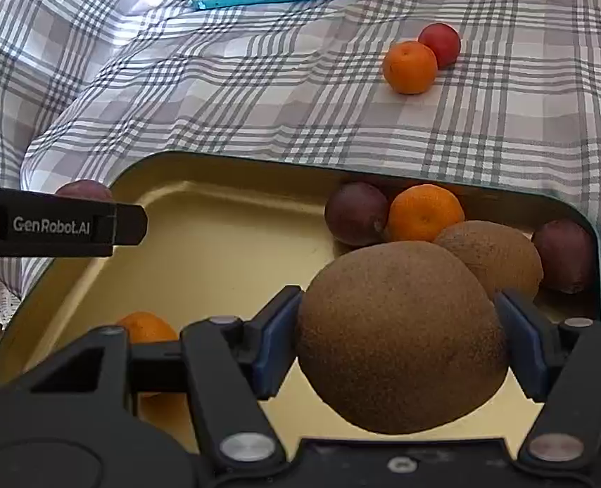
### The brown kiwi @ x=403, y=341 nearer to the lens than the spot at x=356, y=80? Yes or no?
yes

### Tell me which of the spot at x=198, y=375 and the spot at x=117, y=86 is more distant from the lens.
the spot at x=117, y=86

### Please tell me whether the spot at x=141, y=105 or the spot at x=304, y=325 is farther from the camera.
the spot at x=141, y=105

